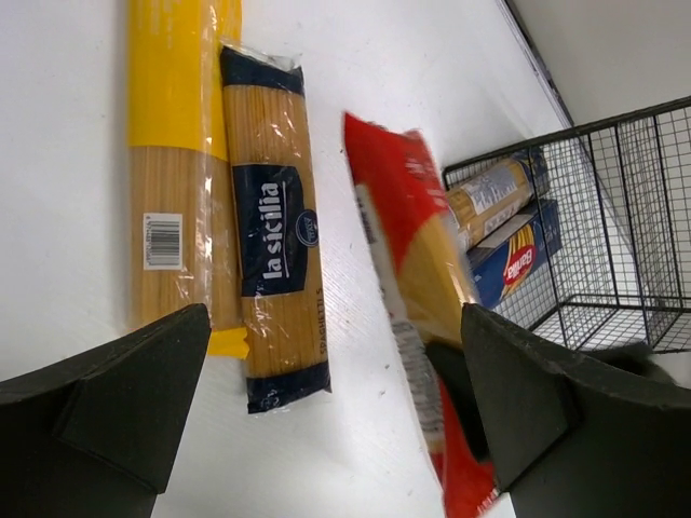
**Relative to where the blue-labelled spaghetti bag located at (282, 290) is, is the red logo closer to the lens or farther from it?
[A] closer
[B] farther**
[B] farther

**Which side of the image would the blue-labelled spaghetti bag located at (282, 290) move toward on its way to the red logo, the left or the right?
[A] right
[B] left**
[A] right

